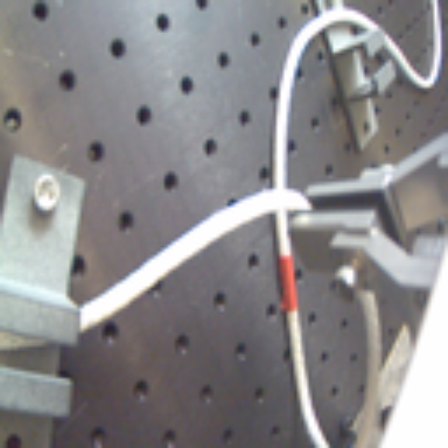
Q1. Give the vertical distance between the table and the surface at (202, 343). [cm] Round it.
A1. Approx. 0cm.

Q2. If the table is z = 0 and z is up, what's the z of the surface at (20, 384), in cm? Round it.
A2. Approx. 3cm.

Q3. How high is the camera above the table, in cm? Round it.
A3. Approx. 14cm.

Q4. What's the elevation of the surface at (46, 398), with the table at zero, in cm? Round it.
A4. Approx. 3cm.

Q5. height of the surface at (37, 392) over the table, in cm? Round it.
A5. Approx. 3cm.

